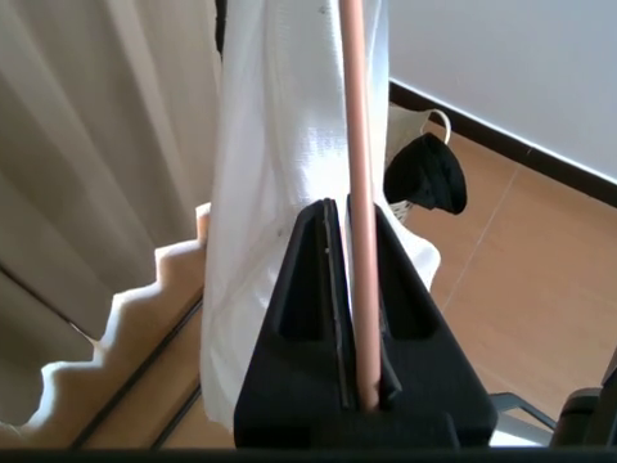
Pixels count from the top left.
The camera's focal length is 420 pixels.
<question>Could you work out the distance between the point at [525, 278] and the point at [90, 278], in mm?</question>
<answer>1238 millimetres.</answer>
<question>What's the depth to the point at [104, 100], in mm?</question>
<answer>761 millimetres.</answer>
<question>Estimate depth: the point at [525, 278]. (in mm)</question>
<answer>1291 millimetres.</answer>
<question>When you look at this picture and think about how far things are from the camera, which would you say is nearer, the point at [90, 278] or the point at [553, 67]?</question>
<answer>The point at [90, 278].</answer>
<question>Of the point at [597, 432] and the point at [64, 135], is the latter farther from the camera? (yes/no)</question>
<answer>Yes.</answer>
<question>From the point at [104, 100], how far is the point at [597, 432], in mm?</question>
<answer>838 millimetres.</answer>
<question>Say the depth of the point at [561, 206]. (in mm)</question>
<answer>1442 millimetres.</answer>
